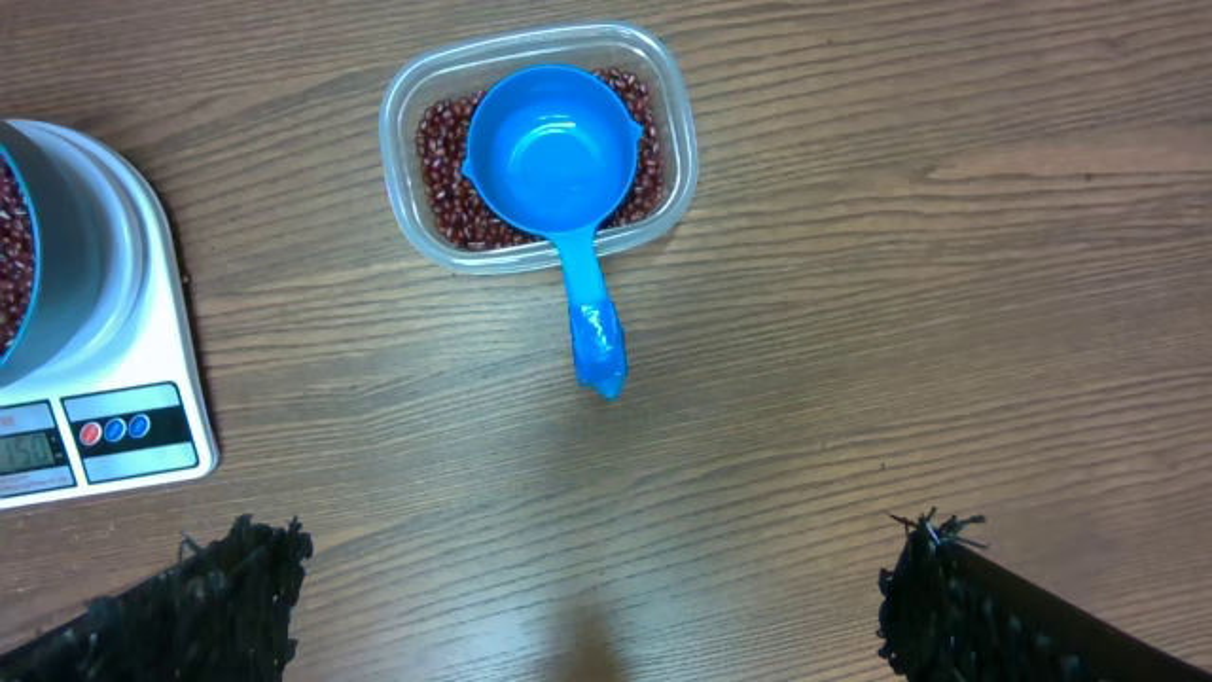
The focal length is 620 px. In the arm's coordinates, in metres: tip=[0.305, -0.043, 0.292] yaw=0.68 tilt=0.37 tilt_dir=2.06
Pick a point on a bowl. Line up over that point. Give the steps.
Bowl: at (461, 69)
Spot straight below the gripper: (568, 364)
Gap right in the image ≈ -0.058 m
Gap up in the image ≈ 0.161 m
Image right, in the arm's axes = (cos(yaw), sin(yaw)) = (cos(0.68), sin(0.68)) = (0.778, 0.629)
Image up, in the arm's axes = (-sin(yaw), cos(yaw)) = (-0.629, 0.778)
Move = gap right × image right + gap up × image up = -0.058 × (0.778, 0.629) + 0.161 × (-0.629, 0.778) = (-0.146, 0.089) m
New position = tip + move = (0.305, -0.043) + (-0.146, 0.089) = (0.159, 0.046) m
Distance to move = √((-0.146)² + 0.089²) = 0.171 m
Lined up before the move (within 0.02 m)? 0.171 ≥ 0.02, so no
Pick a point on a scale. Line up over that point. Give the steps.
Scale: at (106, 432)
Spot straight below the gripper: (568, 364)
Gap right in the image ≈ -0.276 m
Gap up in the image ≈ -0.041 m
Image right, in the arm's axes = (cos(yaw), sin(yaw)) = (cos(0.68), sin(0.68)) = (0.778, 0.629)
Image up, in the arm's axes = (-sin(yaw), cos(yaw)) = (-0.629, 0.778)
Move = gap right × image right + gap up × image up = -0.276 × (0.778, 0.629) + (-0.041) × (-0.629, 0.778) = (-0.189, -0.206) m
New position = tip + move = (0.305, -0.043) + (-0.189, -0.206) = (0.116, -0.249) m
Distance to move = √((-0.189)² + (-0.206)²) = 0.280 m
Lined up before the move (within 0.02 m)? 0.280 ≥ 0.02, so no
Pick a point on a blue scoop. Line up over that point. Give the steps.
Blue scoop: at (553, 135)
Spot straight below the gripper: (568, 364)
Gap right in the image ≈ -0.009 m
Gap up in the image ≈ 0.135 m
Image right, in the arm's axes = (cos(yaw), sin(yaw)) = (cos(0.68), sin(0.68)) = (0.778, 0.629)
Image up, in the arm's axes = (-sin(yaw), cos(yaw)) = (-0.629, 0.778)
Move = gap right × image right + gap up × image up = -0.009 × (0.778, 0.629) + 0.135 × (-0.629, 0.778) = (-0.092, 0.099) m
New position = tip + move = (0.305, -0.043) + (-0.092, 0.099) = (0.213, 0.056) m
Distance to move = √((-0.092)² + 0.099²) = 0.135 m
Lined up before the move (within 0.02 m)? 0.135 ≥ 0.02, so no
